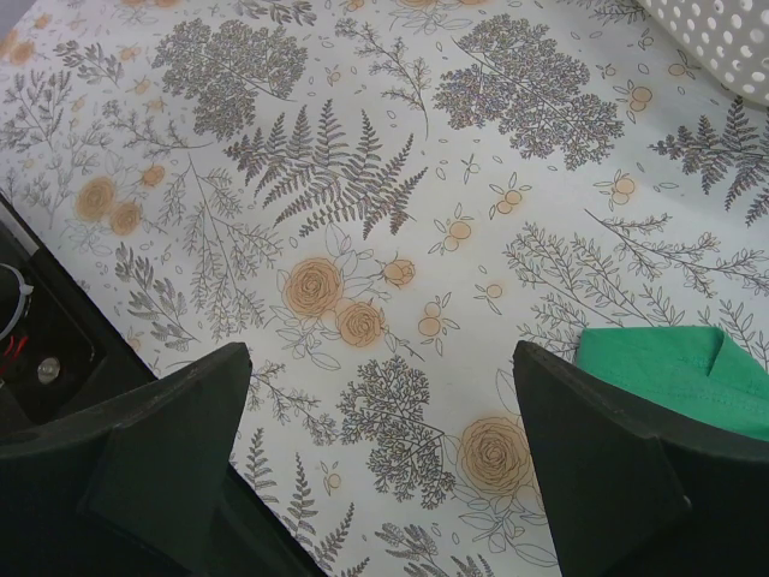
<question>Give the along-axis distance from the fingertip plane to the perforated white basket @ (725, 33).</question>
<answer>about 16.3 cm</answer>
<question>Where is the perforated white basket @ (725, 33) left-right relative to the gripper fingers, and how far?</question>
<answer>right by 16.6 cm</answer>
